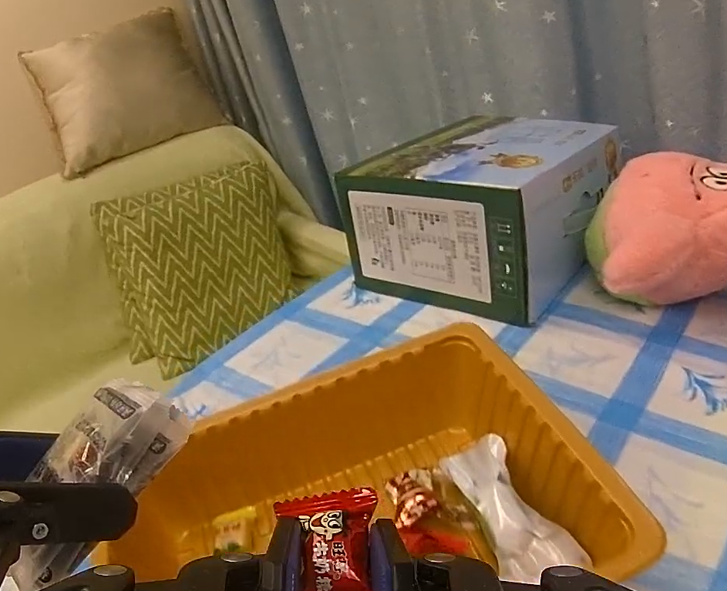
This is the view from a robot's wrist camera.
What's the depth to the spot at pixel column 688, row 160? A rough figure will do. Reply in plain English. The spot at pixel column 688, row 160 appears at a camera distance of 18 inches.
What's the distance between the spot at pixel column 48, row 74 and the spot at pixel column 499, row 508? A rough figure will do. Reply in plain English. The actual distance between the spot at pixel column 48, row 74 and the spot at pixel column 499, row 508 is close to 58 inches.
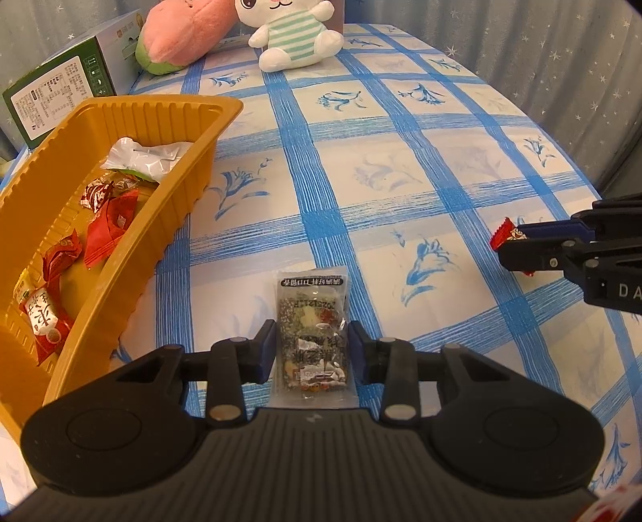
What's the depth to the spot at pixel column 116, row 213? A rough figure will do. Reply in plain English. The spot at pixel column 116, row 213 appears at a camera distance of 8 inches.
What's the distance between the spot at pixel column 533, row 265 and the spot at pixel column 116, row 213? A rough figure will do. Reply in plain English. The actual distance between the spot at pixel column 533, row 265 and the spot at pixel column 116, row 213 is close to 11 inches.
